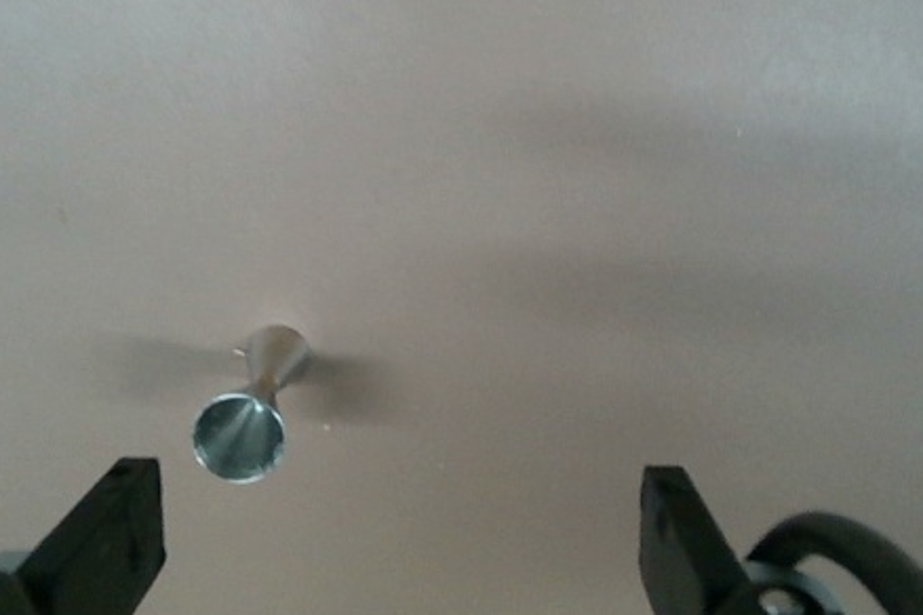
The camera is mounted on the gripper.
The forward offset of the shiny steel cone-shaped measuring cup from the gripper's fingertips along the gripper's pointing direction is 10.1 inches.
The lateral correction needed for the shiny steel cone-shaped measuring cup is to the left.
